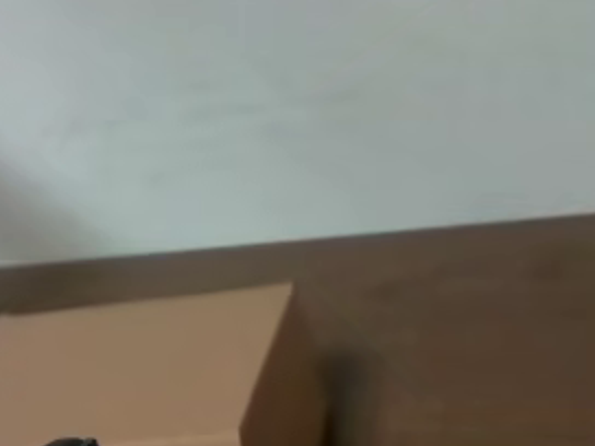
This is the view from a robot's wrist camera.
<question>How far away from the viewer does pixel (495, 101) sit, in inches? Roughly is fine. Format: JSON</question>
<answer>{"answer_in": 24}</answer>
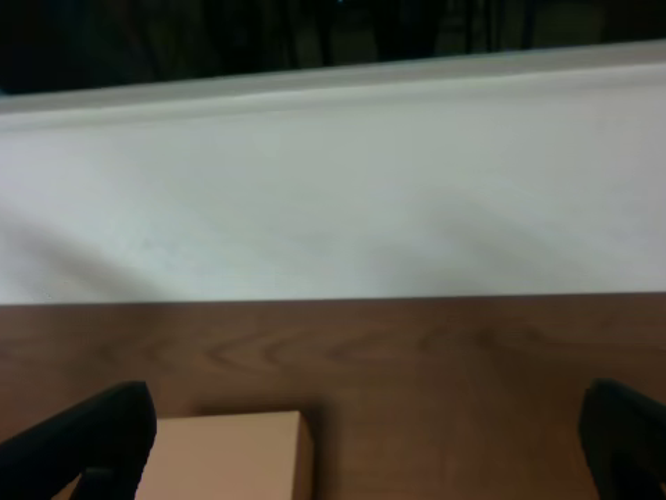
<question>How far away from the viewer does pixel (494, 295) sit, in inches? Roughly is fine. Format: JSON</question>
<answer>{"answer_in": 29}</answer>
